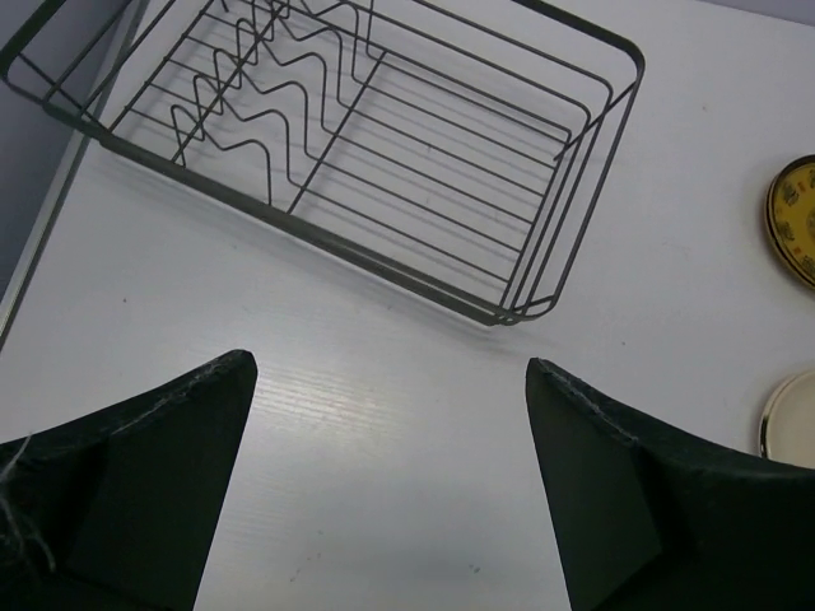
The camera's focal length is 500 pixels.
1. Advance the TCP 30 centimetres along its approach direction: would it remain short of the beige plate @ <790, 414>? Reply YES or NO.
NO.
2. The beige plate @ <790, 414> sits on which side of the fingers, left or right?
I'm going with right.
